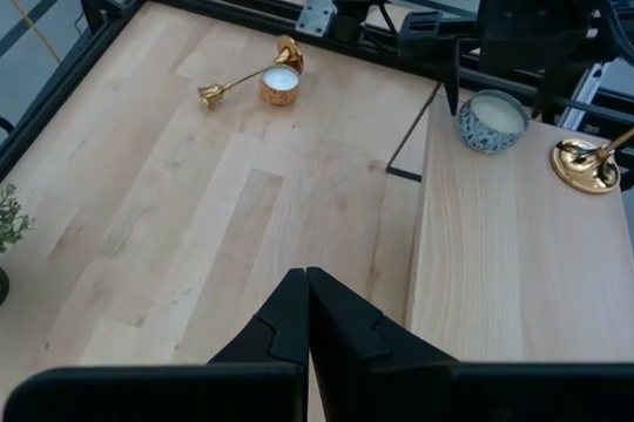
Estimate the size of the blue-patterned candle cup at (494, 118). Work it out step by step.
Physical size ≈ 6.6 cm
Endpoints: (467, 145), (514, 99)
Apparent size = sqrt((514 - 467)^2 + (145 - 99)^2) = 66 px
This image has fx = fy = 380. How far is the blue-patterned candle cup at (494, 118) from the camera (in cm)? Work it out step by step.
Distance from the camera = focal length * physical size / apparent size = 380 * 6.6 / 66 = 38.0 cm
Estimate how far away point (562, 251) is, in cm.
34.7
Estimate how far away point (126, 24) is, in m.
0.655
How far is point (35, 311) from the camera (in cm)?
42.4
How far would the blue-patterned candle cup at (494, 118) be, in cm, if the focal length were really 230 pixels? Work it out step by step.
Distance from the camera = focal length * physical size / apparent size = 230 * 6.6 / 66 = 23.0 cm
